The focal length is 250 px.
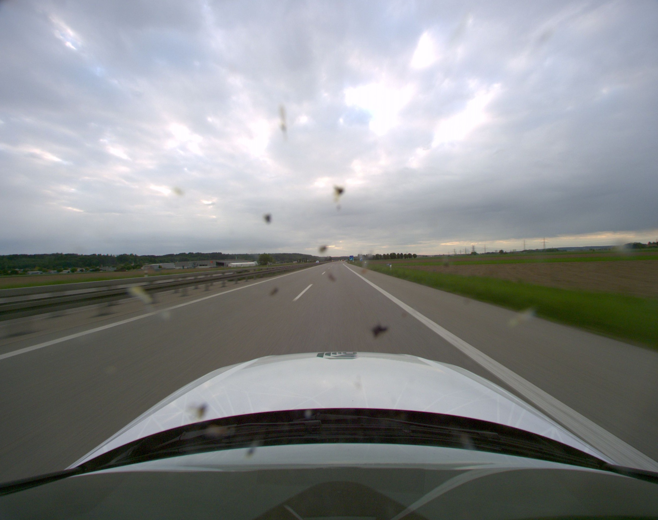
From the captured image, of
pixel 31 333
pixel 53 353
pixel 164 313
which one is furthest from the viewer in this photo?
pixel 164 313

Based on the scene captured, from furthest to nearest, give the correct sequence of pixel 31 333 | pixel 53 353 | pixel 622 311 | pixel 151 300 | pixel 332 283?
pixel 332 283 → pixel 151 300 → pixel 31 333 → pixel 622 311 → pixel 53 353

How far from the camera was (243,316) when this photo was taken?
665cm

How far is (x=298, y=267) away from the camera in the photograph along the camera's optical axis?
1784 inches

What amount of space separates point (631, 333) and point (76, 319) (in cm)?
1318

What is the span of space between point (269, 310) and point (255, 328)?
207 cm

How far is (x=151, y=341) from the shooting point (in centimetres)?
464

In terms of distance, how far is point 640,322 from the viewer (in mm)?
4700

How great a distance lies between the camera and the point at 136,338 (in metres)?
4.82

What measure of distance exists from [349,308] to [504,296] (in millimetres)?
5319

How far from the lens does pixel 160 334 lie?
502cm

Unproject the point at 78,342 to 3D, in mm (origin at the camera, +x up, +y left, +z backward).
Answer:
(-1564, 4813, -4637)

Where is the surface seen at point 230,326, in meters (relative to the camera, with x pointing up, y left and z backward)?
(-1.55, 2.38, -5.70)

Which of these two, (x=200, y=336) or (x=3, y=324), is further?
(x=3, y=324)

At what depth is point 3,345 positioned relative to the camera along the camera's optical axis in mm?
4520

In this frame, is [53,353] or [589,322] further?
[589,322]

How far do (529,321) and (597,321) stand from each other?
1179 millimetres

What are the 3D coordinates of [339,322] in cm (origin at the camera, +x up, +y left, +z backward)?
(-153, -14, -599)

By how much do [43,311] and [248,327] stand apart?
4.93 m

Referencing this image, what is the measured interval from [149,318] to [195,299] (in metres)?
3.26

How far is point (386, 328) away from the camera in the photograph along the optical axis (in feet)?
17.6

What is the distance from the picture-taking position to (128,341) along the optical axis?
15.4ft
